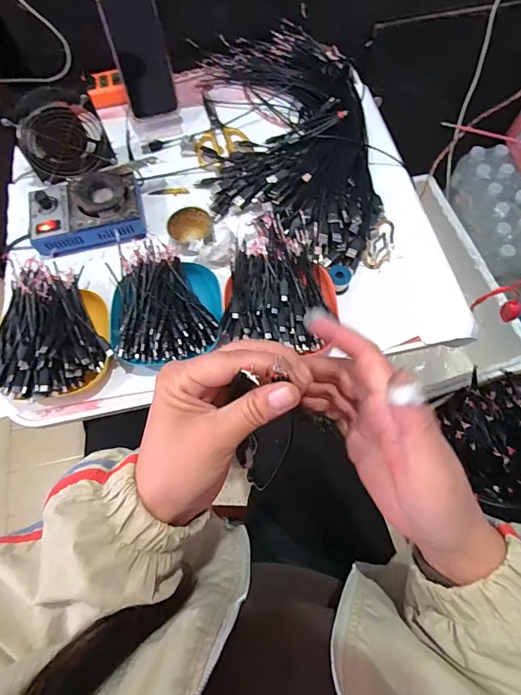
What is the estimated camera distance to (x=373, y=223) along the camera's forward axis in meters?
0.56

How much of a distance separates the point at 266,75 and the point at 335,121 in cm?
19.2

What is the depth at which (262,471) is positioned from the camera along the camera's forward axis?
0.54 meters

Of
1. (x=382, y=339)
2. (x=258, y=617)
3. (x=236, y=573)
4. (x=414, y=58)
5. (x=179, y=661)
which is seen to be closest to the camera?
(x=179, y=661)

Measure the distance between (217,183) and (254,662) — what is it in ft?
1.79

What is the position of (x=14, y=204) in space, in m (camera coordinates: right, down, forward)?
(-0.378, -0.220, 0.618)

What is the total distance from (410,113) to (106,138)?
2.196 feet

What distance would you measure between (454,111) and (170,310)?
31.62 inches

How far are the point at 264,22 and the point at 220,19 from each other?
0.08 meters

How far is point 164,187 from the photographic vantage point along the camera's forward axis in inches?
24.13

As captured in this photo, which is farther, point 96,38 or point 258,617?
point 96,38

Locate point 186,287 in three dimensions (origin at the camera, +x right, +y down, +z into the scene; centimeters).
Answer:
(-9.2, -7.5, 50.2)

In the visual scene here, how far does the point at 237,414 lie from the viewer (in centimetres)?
23.3

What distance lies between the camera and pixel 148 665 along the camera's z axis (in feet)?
0.74

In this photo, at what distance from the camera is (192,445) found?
0.23m

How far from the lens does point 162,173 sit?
63.0cm

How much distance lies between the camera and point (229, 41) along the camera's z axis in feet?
2.22

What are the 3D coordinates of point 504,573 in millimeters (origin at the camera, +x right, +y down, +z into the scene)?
(134, 124, 225)

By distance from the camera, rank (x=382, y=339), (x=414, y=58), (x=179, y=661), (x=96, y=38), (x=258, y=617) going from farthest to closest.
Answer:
(x=414, y=58)
(x=96, y=38)
(x=382, y=339)
(x=258, y=617)
(x=179, y=661)

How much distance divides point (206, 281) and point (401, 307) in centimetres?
25.7

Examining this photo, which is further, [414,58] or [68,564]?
[414,58]

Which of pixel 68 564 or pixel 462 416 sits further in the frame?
pixel 462 416

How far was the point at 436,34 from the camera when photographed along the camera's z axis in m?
0.79
